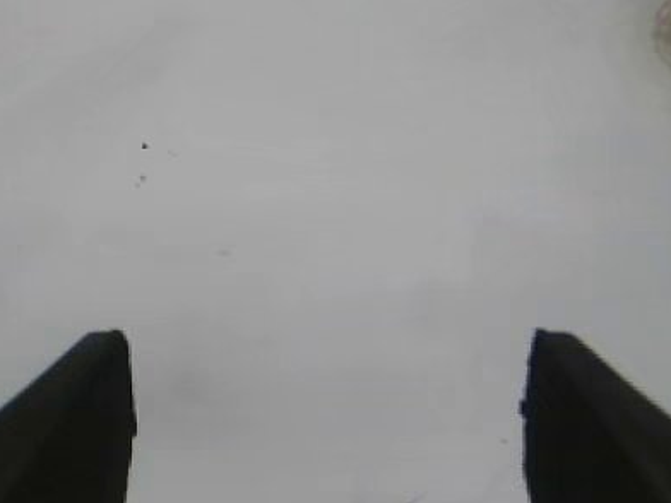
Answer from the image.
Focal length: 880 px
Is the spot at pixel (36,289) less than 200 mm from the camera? No.
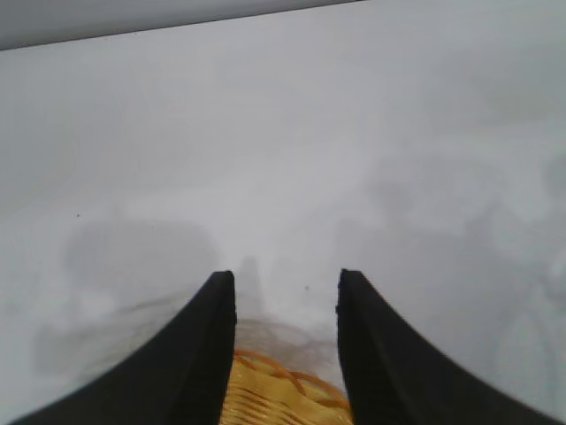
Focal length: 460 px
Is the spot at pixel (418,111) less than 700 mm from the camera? Yes.
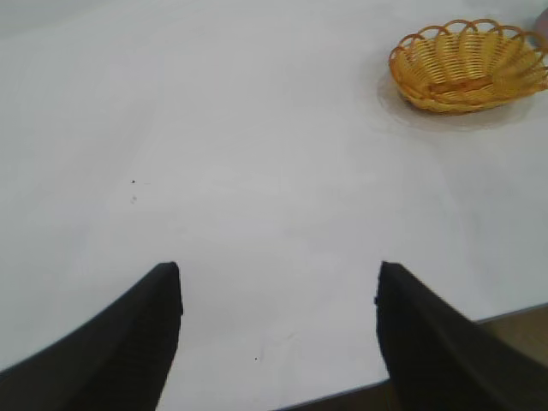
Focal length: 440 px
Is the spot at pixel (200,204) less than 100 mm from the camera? No.
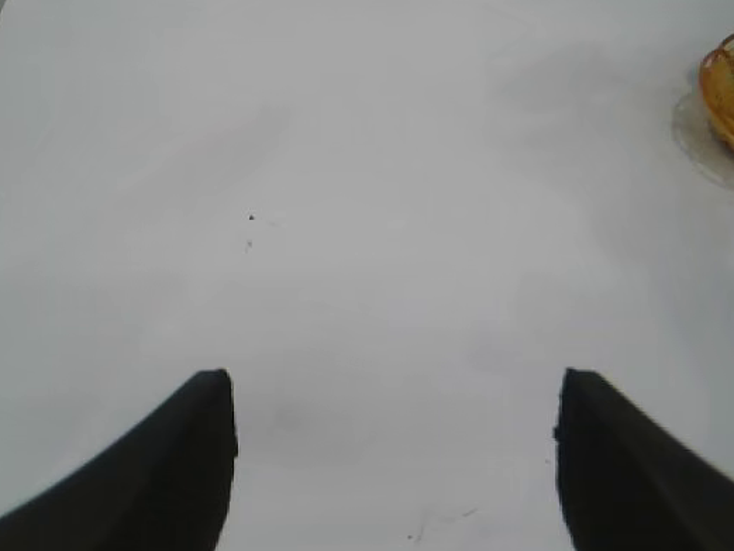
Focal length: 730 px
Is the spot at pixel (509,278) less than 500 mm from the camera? Yes.
